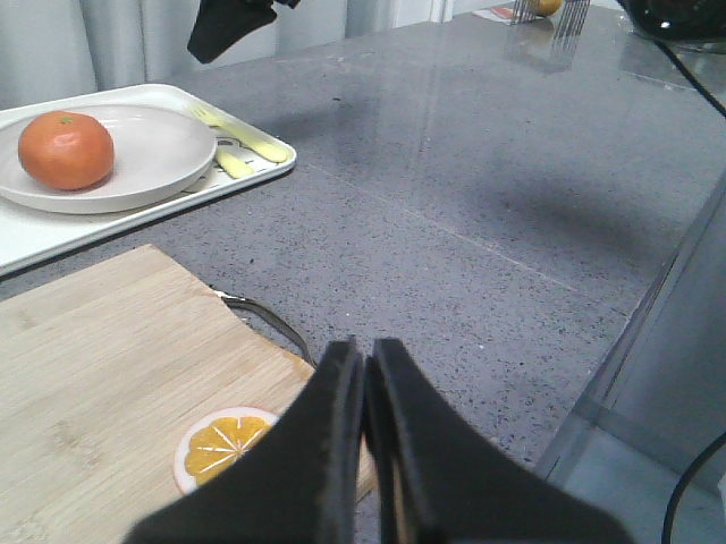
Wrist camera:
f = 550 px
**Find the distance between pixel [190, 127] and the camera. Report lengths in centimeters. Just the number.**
57.8

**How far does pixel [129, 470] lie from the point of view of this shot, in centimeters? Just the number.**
26.6

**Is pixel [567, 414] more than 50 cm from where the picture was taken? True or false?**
false

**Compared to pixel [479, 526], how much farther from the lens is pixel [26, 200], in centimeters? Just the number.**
38.1

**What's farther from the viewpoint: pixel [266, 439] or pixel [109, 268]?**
pixel [109, 268]

